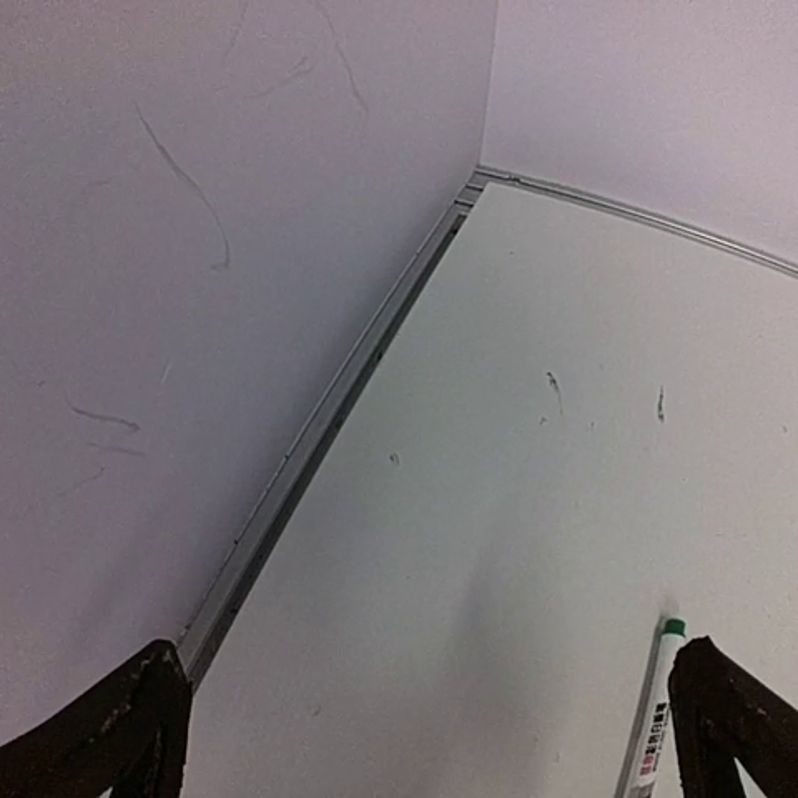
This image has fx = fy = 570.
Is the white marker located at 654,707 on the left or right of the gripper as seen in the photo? Right, judging by the image.
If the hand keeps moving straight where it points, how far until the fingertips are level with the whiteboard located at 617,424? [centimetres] 19 centimetres ahead.
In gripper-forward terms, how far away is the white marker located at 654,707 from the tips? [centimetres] Close to 6 centimetres.
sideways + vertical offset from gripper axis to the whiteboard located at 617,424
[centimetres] The gripper should go 10 centimetres right and 5 centimetres down.
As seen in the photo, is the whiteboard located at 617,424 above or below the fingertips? In the photo, the whiteboard located at 617,424 is above the fingertips.
